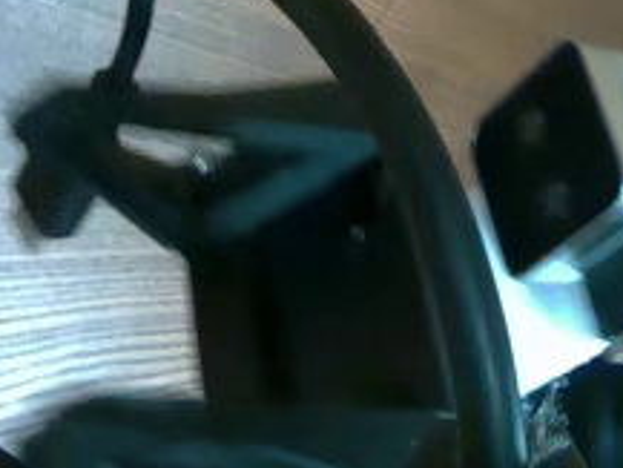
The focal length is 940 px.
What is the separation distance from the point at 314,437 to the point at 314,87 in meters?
0.081

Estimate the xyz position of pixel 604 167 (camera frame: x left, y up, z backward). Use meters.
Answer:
(-0.057, 0.013, -0.176)

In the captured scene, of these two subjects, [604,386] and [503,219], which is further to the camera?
[604,386]

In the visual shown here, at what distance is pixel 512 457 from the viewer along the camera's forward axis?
0.263ft

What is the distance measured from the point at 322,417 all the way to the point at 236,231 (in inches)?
2.73

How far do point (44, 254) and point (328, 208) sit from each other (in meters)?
0.198

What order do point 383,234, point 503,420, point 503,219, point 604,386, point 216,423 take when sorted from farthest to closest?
point 604,386
point 383,234
point 503,219
point 216,423
point 503,420

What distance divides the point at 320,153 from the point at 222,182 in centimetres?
2.7

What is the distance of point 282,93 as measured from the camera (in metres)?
0.210

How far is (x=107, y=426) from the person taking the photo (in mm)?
159

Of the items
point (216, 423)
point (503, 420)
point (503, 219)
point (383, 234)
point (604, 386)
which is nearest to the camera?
point (503, 420)

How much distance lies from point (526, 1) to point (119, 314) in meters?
0.324

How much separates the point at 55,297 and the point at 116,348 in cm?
5.7

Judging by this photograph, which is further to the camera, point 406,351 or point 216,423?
point 406,351

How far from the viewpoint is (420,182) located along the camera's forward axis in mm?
88

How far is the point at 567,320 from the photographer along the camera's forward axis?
0.193m

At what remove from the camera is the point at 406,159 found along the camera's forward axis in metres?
0.089

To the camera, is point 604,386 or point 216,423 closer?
point 216,423

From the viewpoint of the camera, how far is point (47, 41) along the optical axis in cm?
34.1

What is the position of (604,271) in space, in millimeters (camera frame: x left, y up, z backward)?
(-60, -8, -185)

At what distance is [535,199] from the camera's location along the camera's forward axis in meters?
0.191

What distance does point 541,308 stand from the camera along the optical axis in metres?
0.194

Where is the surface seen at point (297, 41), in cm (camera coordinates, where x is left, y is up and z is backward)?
(0.6, 9.0, -44.0)
